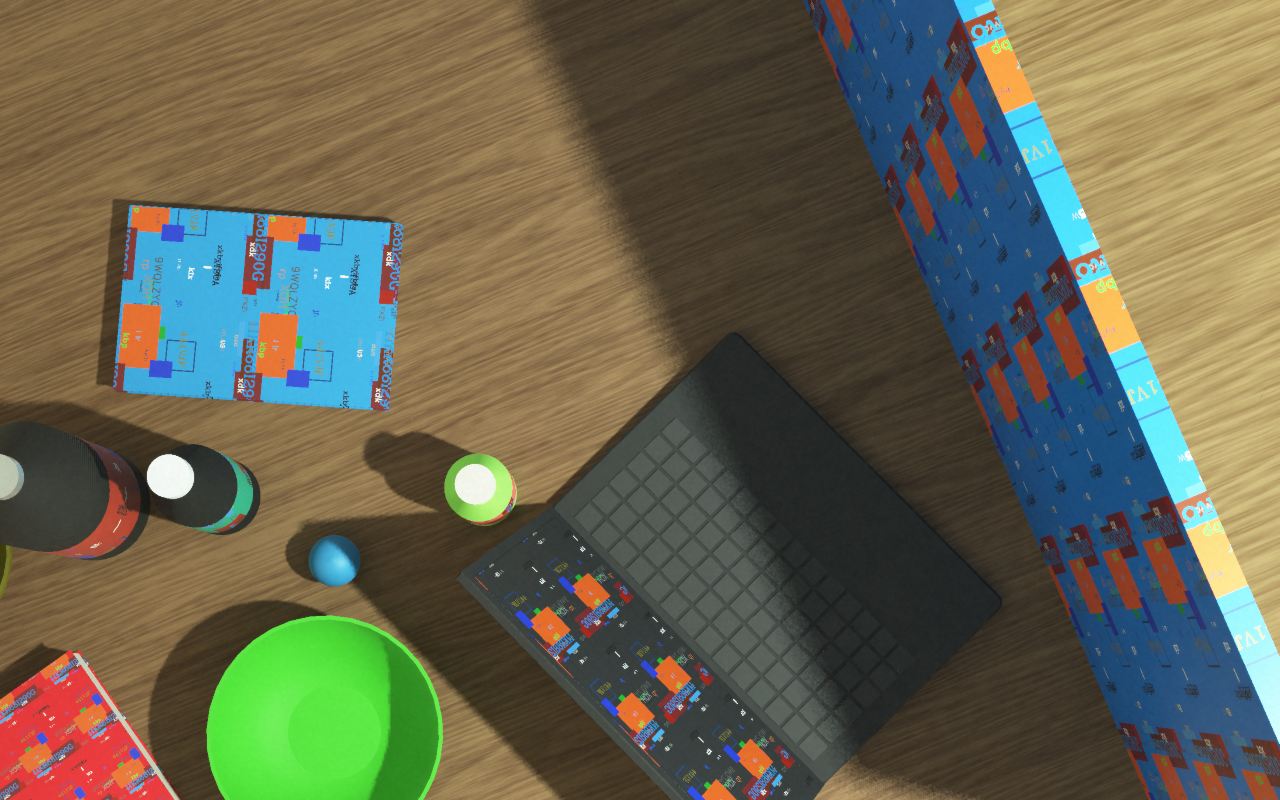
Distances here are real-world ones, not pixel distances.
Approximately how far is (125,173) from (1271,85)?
1.482 metres

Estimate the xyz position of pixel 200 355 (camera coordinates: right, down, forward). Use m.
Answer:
(-0.343, -0.035, 2.082)

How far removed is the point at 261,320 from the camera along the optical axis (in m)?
2.084

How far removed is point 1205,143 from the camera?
3.051m

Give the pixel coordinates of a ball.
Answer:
(334, 560)

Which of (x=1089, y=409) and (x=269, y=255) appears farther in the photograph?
(x=269, y=255)

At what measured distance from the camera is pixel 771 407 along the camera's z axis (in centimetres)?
208.1

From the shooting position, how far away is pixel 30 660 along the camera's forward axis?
2.078 meters

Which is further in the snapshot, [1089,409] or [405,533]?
[405,533]

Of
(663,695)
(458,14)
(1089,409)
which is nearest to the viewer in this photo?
(1089,409)

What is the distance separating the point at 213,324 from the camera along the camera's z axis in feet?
6.838

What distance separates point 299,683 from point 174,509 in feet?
0.699

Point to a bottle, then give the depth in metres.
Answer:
(204, 489), 1.915 metres

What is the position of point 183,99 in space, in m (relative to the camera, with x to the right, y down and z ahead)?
(-0.363, -0.239, 2.121)

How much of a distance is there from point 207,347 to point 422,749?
1.164 ft

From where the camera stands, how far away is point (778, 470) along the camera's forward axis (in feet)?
6.812

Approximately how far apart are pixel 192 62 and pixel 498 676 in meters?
0.545

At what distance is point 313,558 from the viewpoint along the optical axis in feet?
6.728

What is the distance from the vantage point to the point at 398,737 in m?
2.062
